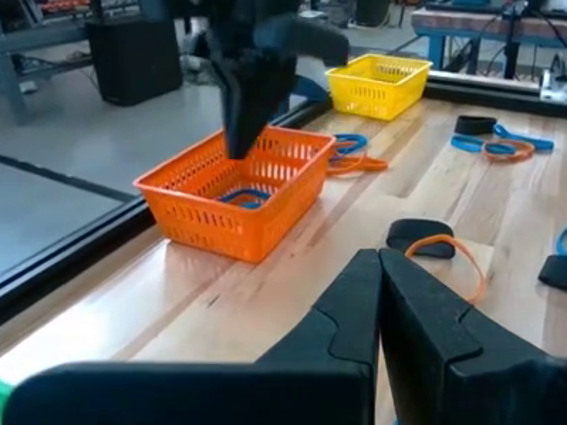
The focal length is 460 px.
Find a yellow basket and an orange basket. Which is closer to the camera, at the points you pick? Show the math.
Yellow basket: pixel (388, 90), depth ≈ 61.6 cm
Orange basket: pixel (220, 228), depth ≈ 33.9 cm
Comparison: 33.9 < 61.6
Answer: orange basket
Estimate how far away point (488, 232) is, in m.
0.401
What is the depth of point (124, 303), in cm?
31.3
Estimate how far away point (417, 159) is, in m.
0.533
